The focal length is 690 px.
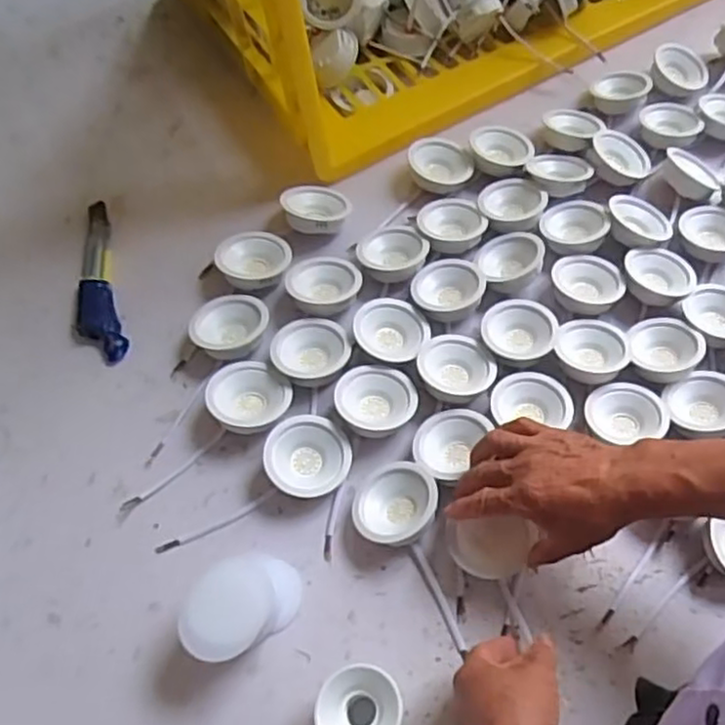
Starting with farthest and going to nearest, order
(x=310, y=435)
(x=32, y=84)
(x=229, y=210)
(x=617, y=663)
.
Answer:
(x=32, y=84) > (x=229, y=210) > (x=310, y=435) > (x=617, y=663)

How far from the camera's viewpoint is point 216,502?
0.626 meters

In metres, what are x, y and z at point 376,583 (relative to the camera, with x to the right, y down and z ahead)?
(0.014, 0.182, 0.573)

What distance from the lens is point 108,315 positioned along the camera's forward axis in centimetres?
72.5

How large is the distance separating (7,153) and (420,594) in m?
0.680

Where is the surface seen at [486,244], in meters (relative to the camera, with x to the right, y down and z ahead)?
(0.131, -0.122, 0.712)

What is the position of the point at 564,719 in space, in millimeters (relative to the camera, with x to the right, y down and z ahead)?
(154, 271, 508)

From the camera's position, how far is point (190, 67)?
0.927 m

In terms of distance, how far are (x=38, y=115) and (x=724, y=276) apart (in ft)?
2.650

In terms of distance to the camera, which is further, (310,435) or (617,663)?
(310,435)

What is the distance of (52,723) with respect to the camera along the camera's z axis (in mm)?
554

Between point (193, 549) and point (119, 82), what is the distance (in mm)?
606

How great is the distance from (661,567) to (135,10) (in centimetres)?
92.0

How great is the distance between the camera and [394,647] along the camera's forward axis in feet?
1.799

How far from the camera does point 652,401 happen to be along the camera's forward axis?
1.983 feet

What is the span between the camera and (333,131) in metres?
0.772

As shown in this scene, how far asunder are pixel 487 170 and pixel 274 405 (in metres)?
0.359

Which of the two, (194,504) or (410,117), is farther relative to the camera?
(410,117)

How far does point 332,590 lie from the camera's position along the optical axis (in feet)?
1.889

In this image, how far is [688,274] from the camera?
67.2cm

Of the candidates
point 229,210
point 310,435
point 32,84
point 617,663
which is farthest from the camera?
point 32,84

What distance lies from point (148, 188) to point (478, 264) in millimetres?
378

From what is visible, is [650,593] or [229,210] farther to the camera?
[229,210]
